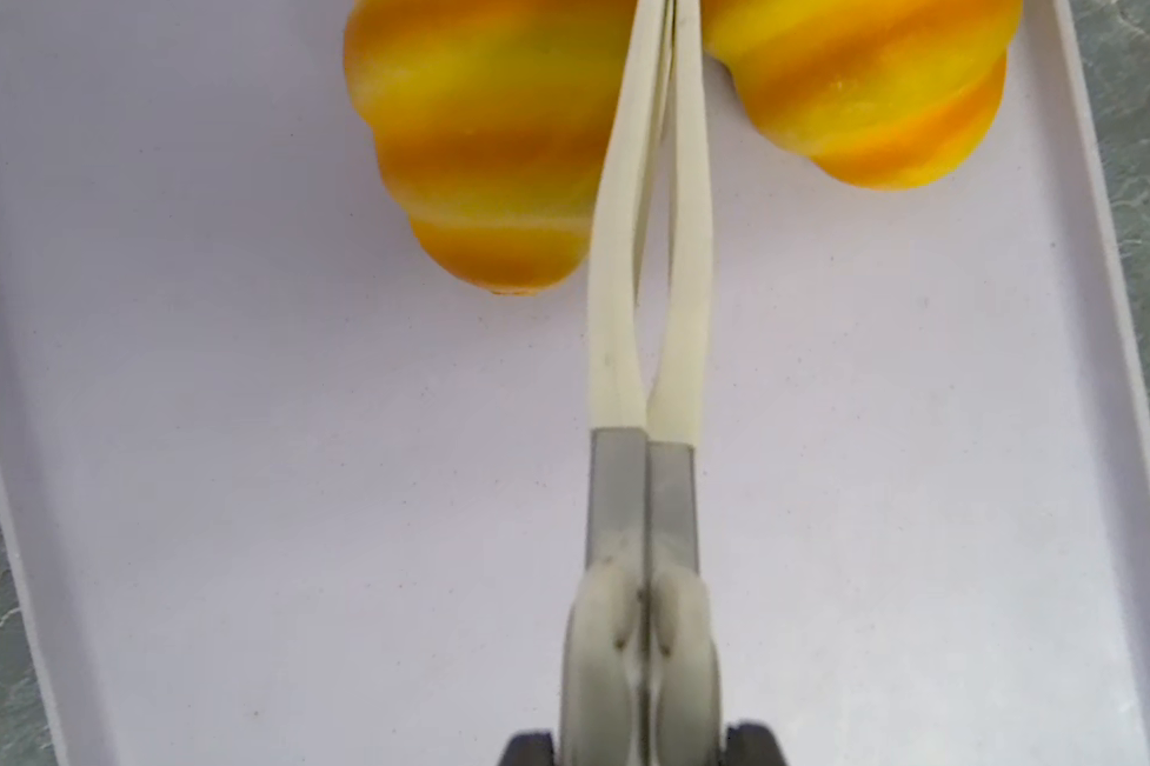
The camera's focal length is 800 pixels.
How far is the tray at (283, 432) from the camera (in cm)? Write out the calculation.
Actual size ~ 27.4 cm
Edges: (11, 555), (1130, 333)
Apparent size = sqrt((1130 - 11)**2 + (555 - 333)**2) = 1141 px
Distance = focal length * actual size / apparent size = 800 * 27.4 / 1141 = 19.2 cm
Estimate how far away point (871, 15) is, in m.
0.149
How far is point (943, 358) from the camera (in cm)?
18.9
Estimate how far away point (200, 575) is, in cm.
20.5
